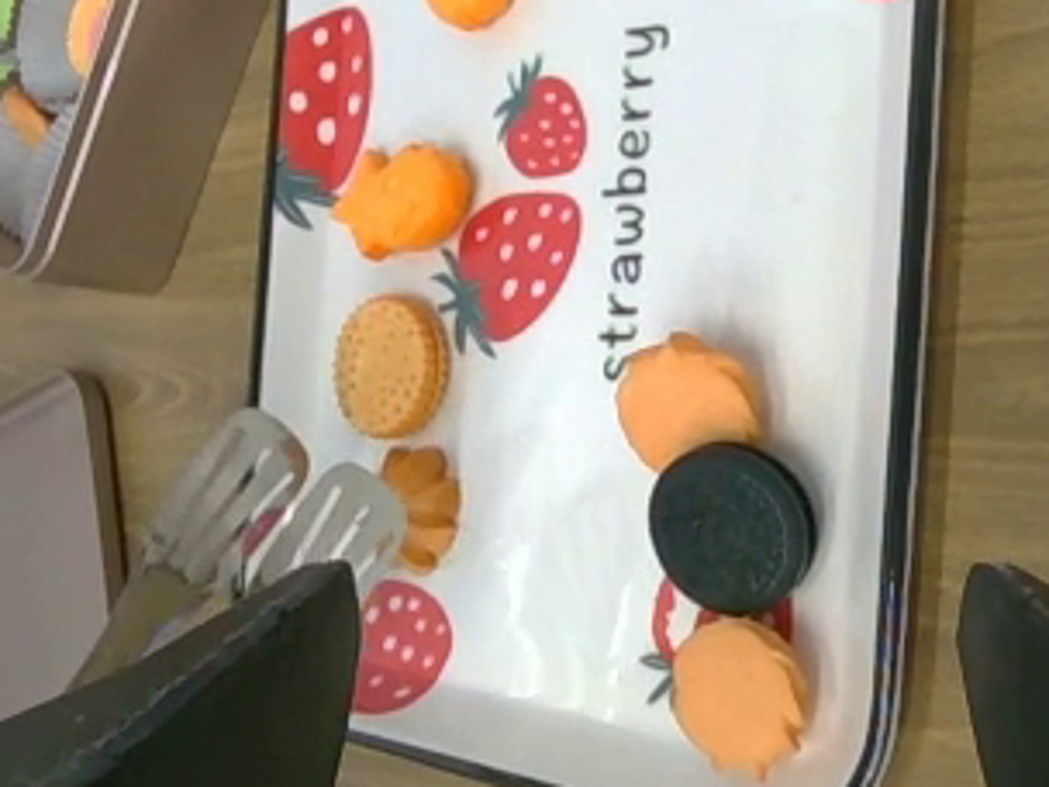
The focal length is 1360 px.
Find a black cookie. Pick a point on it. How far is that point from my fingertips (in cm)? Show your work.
Where the fingertips would meet: at (650, 538), depth ≈ 14.9 cm
Black cookie: at (733, 529), depth ≈ 35.1 cm
Forward = object depth − fingertip depth = 35.1 − 14.9 = 20.2 cm
Right of the fingertips ≈ 2.0 cm
Down from the fingertips ≈ 2.1 cm
Straight-line distance = √(forward² + right² + down²) = √(20.2² + 2.0² + 2.1²) = 20.4 cm
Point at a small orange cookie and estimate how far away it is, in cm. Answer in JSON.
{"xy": [422, 505], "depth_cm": 43.7}
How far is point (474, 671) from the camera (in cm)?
43.1
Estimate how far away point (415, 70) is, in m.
0.466
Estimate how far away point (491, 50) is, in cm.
44.4
